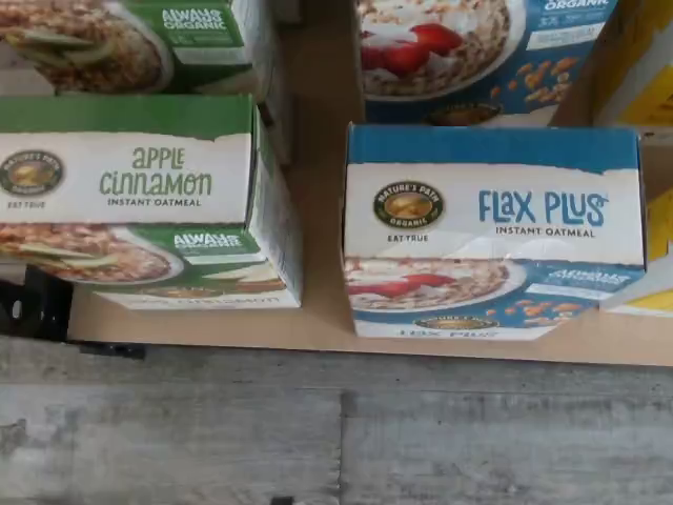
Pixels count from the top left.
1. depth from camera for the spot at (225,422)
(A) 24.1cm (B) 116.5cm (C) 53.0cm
C
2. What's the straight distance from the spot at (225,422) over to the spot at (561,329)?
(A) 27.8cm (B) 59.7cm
A
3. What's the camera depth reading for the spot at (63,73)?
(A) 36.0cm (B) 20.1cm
A
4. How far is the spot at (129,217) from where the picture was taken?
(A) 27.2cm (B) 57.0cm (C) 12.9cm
A
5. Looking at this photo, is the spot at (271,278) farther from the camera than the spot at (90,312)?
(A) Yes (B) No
B
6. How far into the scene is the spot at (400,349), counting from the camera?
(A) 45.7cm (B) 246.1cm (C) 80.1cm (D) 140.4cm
A
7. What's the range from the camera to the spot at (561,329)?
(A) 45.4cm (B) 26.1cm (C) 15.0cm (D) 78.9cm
A
